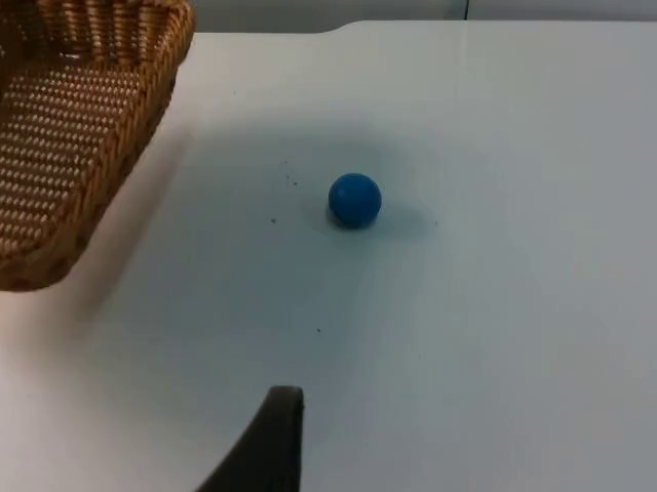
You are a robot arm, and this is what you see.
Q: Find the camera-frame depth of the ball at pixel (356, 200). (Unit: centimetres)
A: The ball at pixel (356, 200) sits about 48.4 cm away.
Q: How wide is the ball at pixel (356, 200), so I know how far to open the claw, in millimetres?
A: 43 mm
